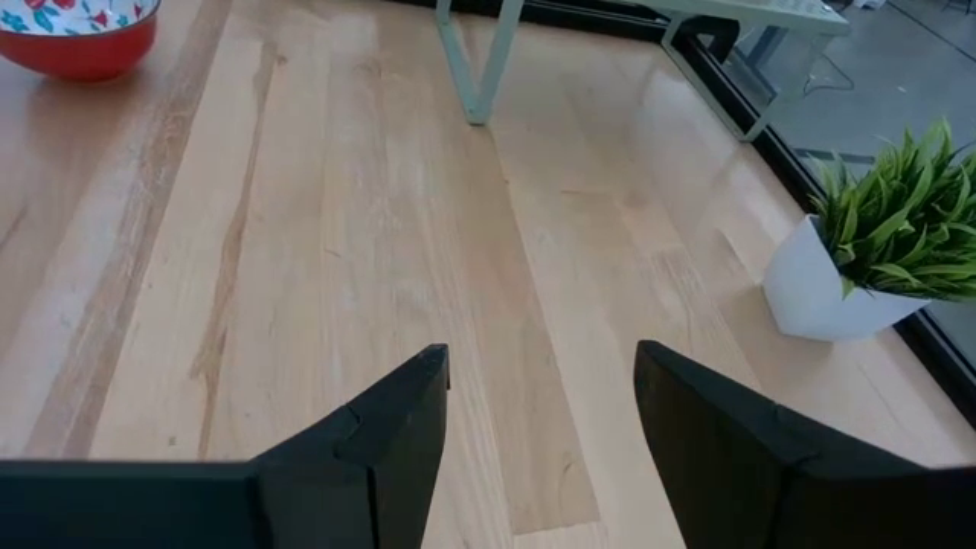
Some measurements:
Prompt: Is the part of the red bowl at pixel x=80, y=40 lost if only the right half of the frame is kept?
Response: yes

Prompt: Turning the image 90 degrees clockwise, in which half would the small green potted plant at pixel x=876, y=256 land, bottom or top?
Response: bottom

